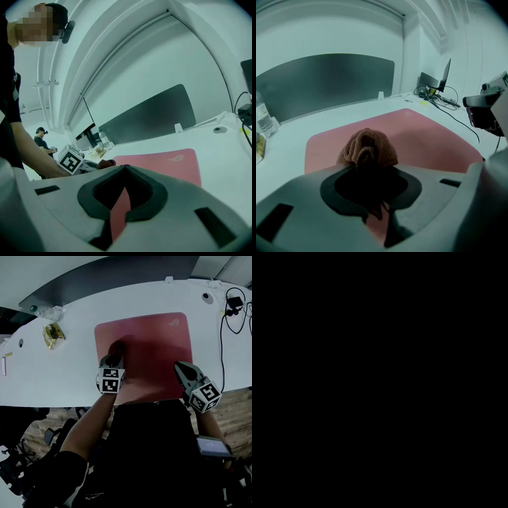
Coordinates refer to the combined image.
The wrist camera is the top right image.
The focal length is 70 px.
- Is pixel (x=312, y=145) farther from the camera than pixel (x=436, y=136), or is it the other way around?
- That's pixel (x=436, y=136).
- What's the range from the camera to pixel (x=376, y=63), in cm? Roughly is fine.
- Around 32 centimetres.
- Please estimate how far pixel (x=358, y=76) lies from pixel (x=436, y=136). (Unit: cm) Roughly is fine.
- They're about 40 centimetres apart.
